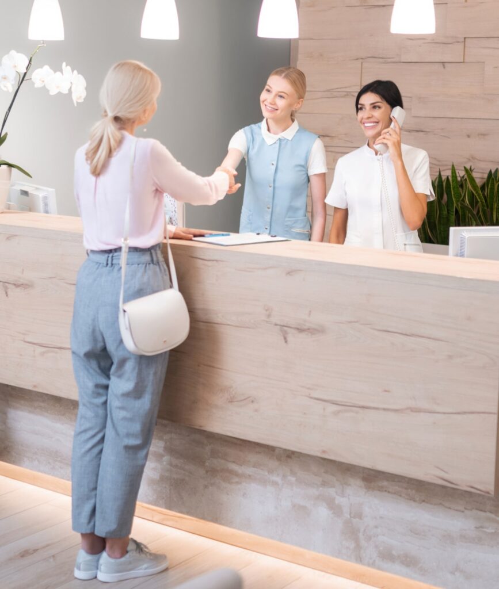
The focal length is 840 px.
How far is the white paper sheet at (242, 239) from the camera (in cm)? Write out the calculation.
Endpoints: (193, 239), (291, 240)
Actual size ≈ 29.6 cm
Size in pixels = √((291 - 193)² + (240 - 239)²) = 98 px
Depth = focal length × actual size / size in pixels = 840 × 29.6 / 98 = 253.7 cm
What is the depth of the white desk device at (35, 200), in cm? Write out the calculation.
Endpoints: (9, 195), (56, 200)
Actual size ≈ 18.4 cm
Size in pixels = √((56 - 9)² + (200 - 195)²) = 47 px
Depth = focal length × actual size / size in pixels = 840 × 18.4 / 47 = 328.9 cm
